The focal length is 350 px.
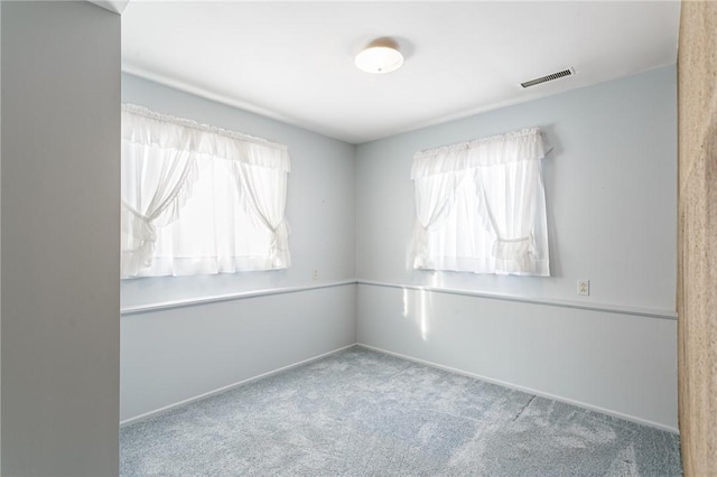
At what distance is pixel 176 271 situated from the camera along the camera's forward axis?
111 inches

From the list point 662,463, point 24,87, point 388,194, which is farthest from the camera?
point 388,194

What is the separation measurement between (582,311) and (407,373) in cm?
166

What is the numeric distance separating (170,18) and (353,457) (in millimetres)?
2785

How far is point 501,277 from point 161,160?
307 centimetres

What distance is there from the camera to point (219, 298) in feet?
10.1

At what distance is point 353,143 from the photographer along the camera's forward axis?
4.47m

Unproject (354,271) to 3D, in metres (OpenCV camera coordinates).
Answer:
(-0.05, 0.42, 4.51)

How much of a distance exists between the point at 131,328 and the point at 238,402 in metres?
1.01

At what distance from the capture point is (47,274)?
1.10 meters

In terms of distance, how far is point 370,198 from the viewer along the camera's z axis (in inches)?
171

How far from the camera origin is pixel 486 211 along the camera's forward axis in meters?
3.29

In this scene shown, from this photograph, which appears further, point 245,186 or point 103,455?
point 245,186

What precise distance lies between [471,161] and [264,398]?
2.84 m

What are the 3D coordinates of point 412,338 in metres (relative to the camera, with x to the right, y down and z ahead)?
(0.60, 1.10, 3.87)

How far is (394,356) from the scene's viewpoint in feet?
13.1

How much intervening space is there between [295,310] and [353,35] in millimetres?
2630

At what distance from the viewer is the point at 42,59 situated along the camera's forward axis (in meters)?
1.11

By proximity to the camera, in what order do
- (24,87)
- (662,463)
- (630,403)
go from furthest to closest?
(630,403)
(662,463)
(24,87)

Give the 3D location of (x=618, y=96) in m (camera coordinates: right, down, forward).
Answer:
(1.98, -1.08, 2.68)

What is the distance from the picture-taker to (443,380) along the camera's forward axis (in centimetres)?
334

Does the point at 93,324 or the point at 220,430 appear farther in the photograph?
the point at 220,430

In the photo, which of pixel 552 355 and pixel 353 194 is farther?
pixel 353 194
